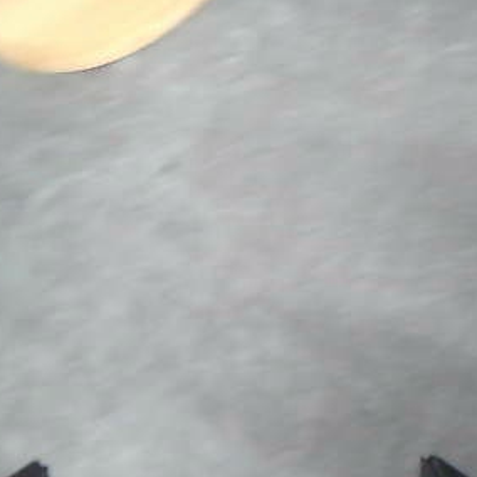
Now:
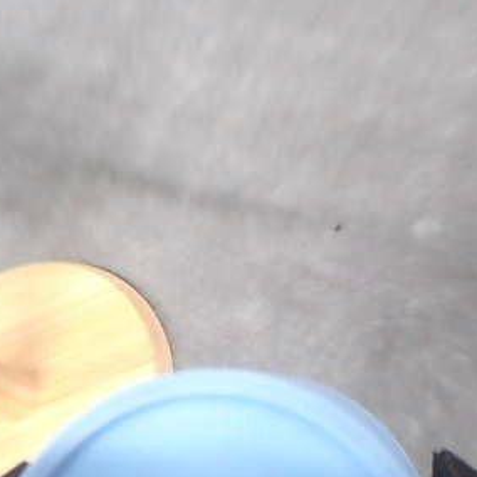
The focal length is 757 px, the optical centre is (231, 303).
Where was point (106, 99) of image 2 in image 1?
out of view
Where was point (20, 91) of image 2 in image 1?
out of view
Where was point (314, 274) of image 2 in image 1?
out of view
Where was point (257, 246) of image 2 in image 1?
out of view
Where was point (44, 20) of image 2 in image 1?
out of view
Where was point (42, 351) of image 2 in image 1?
out of view
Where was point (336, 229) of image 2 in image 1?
out of view
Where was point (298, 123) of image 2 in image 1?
out of view
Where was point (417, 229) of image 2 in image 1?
out of view
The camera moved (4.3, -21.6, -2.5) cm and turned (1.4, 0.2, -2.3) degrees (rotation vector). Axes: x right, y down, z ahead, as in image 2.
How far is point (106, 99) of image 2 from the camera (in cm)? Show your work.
Same point in image 1: out of view, so can't triangulate
Estimated depth ≈ 43.3 cm
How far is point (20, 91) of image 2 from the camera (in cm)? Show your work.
Same point in image 1: out of view, so can't triangulate
Estimated depth ≈ 45.7 cm
